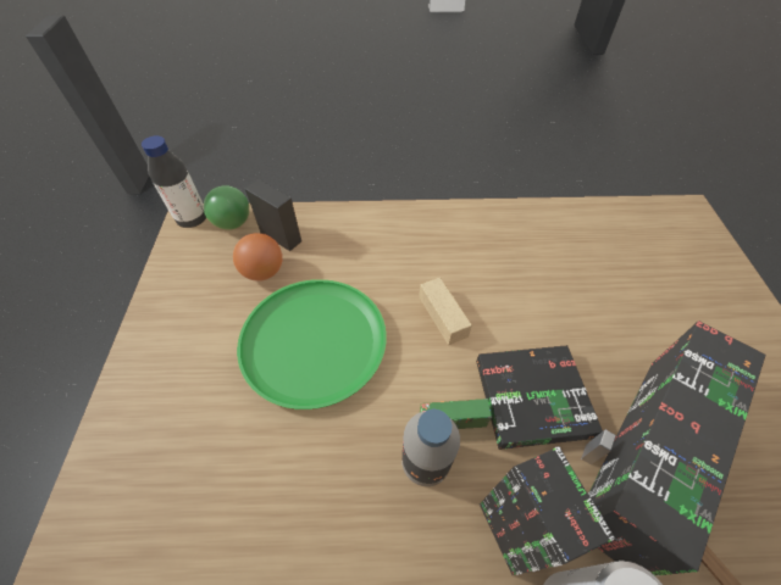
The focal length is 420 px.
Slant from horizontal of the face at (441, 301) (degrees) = 1 degree
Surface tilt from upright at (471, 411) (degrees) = 88 degrees
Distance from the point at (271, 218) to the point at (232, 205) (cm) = 7.0 cm
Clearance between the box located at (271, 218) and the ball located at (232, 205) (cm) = 1.9 cm
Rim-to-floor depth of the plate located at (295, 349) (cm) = 1.3 cm
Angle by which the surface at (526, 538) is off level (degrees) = 90 degrees
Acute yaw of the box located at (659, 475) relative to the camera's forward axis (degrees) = 39 degrees
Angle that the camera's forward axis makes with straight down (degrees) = 36 degrees
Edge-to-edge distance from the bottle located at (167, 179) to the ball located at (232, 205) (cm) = 1.5 cm
